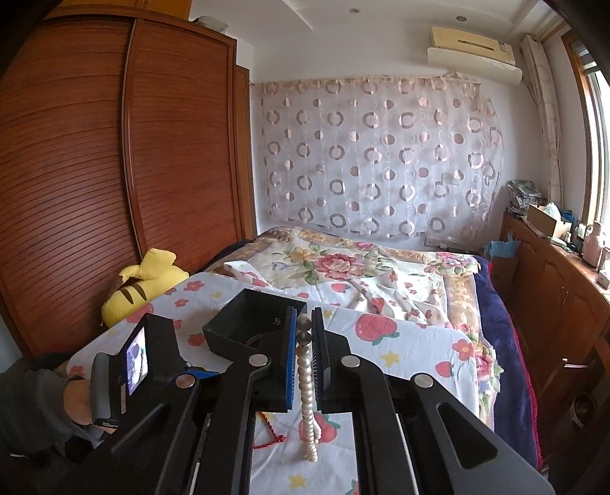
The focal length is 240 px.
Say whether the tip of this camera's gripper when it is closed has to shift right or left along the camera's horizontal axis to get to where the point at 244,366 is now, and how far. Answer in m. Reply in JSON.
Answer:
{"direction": "left", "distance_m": 0.022}

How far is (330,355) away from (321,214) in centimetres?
223.6

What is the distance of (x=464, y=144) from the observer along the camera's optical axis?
145.1 cm

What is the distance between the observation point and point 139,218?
0.816 metres

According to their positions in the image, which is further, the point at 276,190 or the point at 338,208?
the point at 276,190

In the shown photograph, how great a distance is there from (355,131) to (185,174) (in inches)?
58.42

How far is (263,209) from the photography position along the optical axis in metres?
2.493

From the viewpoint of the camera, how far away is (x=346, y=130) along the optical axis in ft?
6.035

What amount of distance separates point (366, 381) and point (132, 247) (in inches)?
43.33

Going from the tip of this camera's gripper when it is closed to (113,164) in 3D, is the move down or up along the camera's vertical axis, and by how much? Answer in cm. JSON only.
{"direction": "up", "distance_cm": 41.6}

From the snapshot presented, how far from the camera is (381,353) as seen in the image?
0.346 meters

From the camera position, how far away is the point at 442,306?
83.2 cm

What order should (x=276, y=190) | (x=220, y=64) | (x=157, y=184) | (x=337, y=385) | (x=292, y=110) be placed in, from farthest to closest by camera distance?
(x=276, y=190) → (x=292, y=110) → (x=220, y=64) → (x=157, y=184) → (x=337, y=385)

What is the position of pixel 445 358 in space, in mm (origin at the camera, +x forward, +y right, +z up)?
(313, 235, -169)

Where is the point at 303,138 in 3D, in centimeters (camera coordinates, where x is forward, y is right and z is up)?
(201.9, -0.7, 111.7)

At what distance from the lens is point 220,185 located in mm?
1276

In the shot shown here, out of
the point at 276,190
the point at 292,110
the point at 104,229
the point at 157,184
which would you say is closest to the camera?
the point at 104,229

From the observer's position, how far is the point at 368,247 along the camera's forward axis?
1.420 meters

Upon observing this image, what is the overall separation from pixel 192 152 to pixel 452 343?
1285mm

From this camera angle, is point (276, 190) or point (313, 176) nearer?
point (313, 176)

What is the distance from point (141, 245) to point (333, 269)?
0.929m

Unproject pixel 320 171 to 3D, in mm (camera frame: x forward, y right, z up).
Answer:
(2098, 150, 799)

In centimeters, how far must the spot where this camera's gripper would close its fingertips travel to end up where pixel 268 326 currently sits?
31.2

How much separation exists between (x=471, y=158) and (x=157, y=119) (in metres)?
2.189

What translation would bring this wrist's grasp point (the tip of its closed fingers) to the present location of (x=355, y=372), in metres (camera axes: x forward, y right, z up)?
(-0.059, 0.016, -0.002)

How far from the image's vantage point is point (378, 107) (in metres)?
1.643

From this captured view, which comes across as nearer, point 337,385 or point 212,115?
point 337,385
